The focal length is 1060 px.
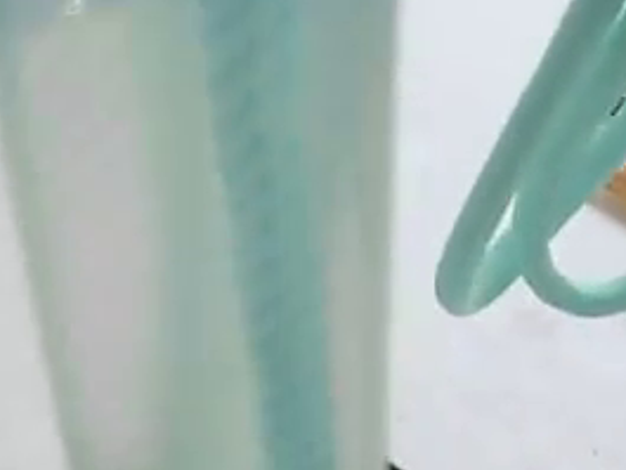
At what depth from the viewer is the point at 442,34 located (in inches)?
17.85

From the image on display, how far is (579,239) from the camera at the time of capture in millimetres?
356

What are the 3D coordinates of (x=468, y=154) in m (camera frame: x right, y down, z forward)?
(0.055, -0.029, 0.392)

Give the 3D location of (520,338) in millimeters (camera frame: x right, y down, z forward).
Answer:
(61, 31, 321)

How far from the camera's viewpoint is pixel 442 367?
31.3 centimetres

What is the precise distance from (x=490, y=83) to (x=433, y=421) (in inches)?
6.81

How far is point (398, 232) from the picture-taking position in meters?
0.36

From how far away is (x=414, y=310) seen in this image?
1.087 ft

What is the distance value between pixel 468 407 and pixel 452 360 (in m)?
0.02

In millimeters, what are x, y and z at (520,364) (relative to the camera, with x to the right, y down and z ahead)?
(59, 38, 313)

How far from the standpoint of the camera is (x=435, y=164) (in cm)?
38.7

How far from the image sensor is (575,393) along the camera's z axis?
0.30 meters

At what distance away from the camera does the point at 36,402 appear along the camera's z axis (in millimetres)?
301

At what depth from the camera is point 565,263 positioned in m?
0.35
